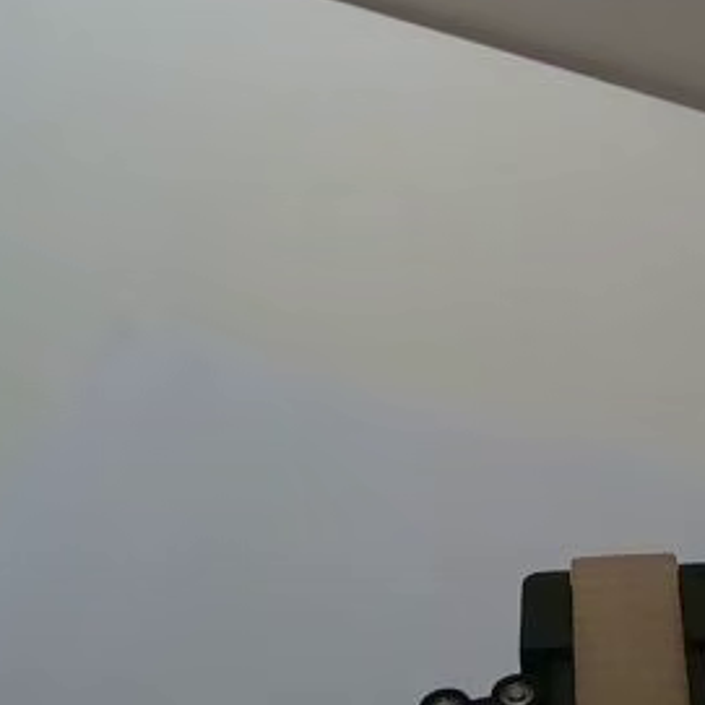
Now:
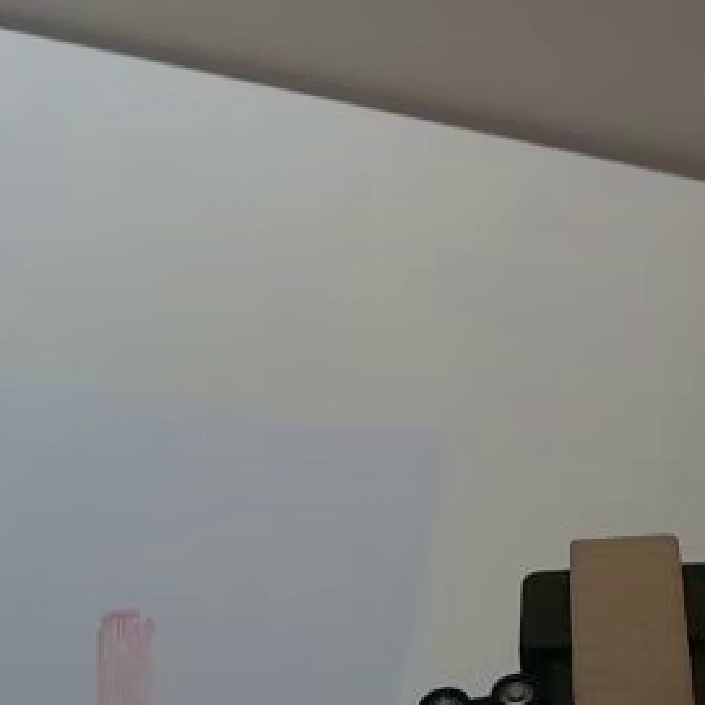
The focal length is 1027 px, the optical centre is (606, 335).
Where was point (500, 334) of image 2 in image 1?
out of view
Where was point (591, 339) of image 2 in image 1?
out of view
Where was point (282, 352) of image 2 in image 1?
[662, 386]
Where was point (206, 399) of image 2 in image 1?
[588, 428]
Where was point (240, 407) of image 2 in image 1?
[623, 441]
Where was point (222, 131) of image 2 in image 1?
[590, 141]
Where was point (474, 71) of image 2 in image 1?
out of view
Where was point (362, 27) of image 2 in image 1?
out of view
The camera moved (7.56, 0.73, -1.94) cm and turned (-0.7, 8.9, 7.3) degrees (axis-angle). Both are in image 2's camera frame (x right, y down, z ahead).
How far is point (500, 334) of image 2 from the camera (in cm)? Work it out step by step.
Match in image 1: out of view, so can't triangulate
Depth by eye ≈ 34.6 cm
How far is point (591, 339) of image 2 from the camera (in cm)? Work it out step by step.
Match in image 1: out of view, so can't triangulate
Depth by eye ≈ 34.8 cm
